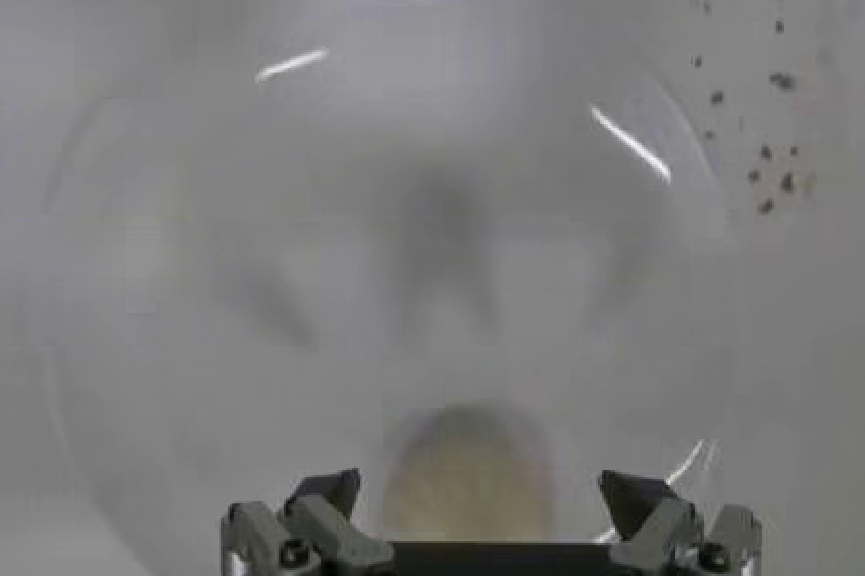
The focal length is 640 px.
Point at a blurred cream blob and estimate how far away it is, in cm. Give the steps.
Pixel: (469, 474)
Edges: (391, 475), (546, 475)
Apparent size = 546 - 391 = 155 px
True size: about 7.7 cm
Depth = focal length * true size / apparent size = 640 * 7.7 / 155 = 31.8 cm
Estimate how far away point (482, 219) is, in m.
0.312
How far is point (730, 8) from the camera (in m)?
0.341
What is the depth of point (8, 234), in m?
0.279
